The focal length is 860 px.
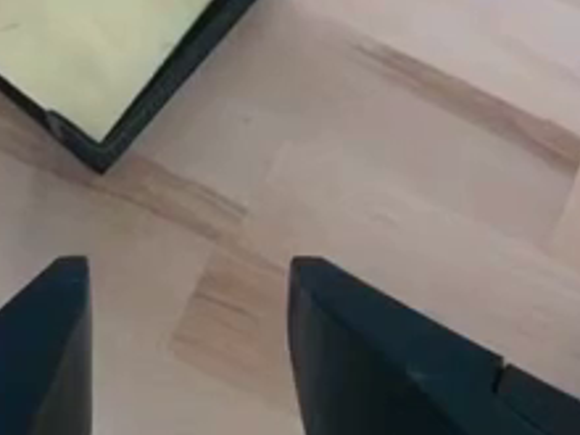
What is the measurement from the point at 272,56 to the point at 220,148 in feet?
0.127

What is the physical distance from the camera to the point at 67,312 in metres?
0.086

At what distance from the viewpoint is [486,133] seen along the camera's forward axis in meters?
0.322

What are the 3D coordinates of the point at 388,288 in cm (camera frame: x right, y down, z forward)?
(3.2, 2.4, 31.1)

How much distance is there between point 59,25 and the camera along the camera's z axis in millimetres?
287

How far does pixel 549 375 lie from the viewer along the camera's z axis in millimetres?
319

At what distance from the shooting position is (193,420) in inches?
11.58

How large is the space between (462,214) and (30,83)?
6.23 inches

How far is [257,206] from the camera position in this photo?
0.996 ft

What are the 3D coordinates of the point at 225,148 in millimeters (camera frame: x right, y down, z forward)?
(-24, -24, 303)

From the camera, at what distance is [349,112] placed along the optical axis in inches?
12.31

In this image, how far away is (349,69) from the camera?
1.030 feet

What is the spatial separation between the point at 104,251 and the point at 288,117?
8.0cm

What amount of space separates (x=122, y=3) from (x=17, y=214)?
0.082 meters

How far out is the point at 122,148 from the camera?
0.933ft

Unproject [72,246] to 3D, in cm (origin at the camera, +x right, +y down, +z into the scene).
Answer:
(-7.5, 1.0, 29.0)

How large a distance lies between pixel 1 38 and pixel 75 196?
62mm
